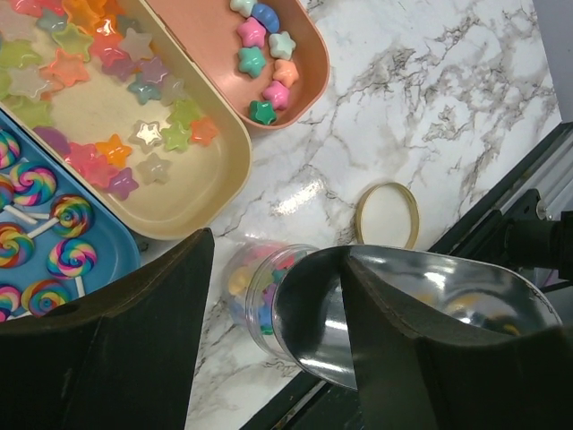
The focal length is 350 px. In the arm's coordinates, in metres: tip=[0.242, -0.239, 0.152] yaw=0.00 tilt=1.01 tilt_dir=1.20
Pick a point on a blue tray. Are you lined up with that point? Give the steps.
Blue tray: pixel (108, 236)
Going straight down, the gripper lands at: (273, 263)
Error right in the picture ≈ -0.056 m
Error up in the picture ≈ 0.010 m
Picture right, in the arm's axes = (cos(yaw), sin(yaw)) = (cos(0.00), sin(0.00)) = (1.000, 0.000)
Picture up, in the arm's axes = (-sin(yaw), cos(yaw)) = (0.000, 1.000)
Move = error right × picture right + error up × picture up = -0.056 × (1.000, 0.000) + 0.010 × (0.000, 1.000) = (-0.056, 0.010) m
Target = tip + move = (0.242, -0.239) + (-0.056, 0.010) = (0.186, -0.229) m
Distance to move = √((-0.056)² + 0.010²) = 0.057 m
Lined up (within 0.02 m)? 0.057 ≥ 0.02, so no
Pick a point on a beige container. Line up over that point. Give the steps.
Beige container: pixel (94, 109)
Going straight down, the gripper lands at: (273, 263)
Error right in the picture ≈ -0.067 m
Error up in the picture ≈ 0.094 m
Picture right, in the arm's axes = (cos(yaw), sin(yaw)) = (cos(0.00), sin(0.00)) = (1.000, 0.000)
Picture up, in the arm's axes = (-sin(yaw), cos(yaw)) = (0.000, 1.000)
Move = error right × picture right + error up × picture up = -0.067 × (1.000, 0.000) + 0.094 × (0.000, 1.000) = (-0.067, 0.094) m
Target = tip + move = (0.242, -0.239) + (-0.067, 0.094) = (0.175, -0.145) m
Distance to move = √((-0.067)² + 0.094²) = 0.115 m
Lined up already (within 0.02 m)? 0.115 ≥ 0.02, so no
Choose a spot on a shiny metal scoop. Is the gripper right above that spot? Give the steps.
Shiny metal scoop: pixel (482, 295)
Going straight down, the gripper lands at: (273, 263)
Error right in the picture ≈ 0.077 m
Error up in the picture ≈ -0.013 m
Picture right, in the arm's axes = (cos(yaw), sin(yaw)) = (cos(0.00), sin(0.00)) = (1.000, 0.000)
Picture up, in the arm's axes = (-sin(yaw), cos(yaw)) = (0.000, 1.000)
Move = error right × picture right + error up × picture up = 0.077 × (1.000, 0.000) + (-0.013) × (0.000, 1.000) = (0.077, -0.013) m
Target = tip + move = (0.242, -0.239) + (0.077, -0.013) = (0.319, -0.252) m
Distance to move = √(0.077² + (-0.013)²) = 0.078 m
Lined up (within 0.02 m)? 0.078 ≥ 0.02, so no
